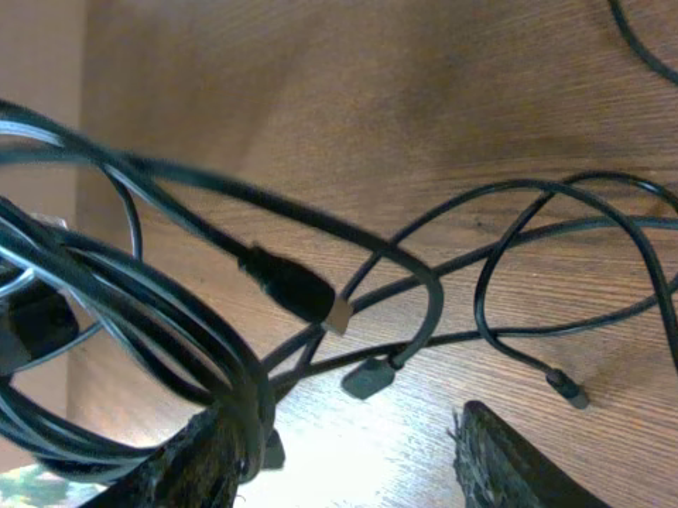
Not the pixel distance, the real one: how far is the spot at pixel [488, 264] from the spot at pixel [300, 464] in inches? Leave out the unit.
8.4
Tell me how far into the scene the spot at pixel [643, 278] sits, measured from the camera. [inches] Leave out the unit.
7.2
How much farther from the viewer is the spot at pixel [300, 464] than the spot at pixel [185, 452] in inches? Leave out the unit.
10.7
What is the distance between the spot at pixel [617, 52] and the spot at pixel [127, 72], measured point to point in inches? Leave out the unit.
25.0
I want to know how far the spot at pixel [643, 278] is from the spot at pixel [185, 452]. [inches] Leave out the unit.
7.4
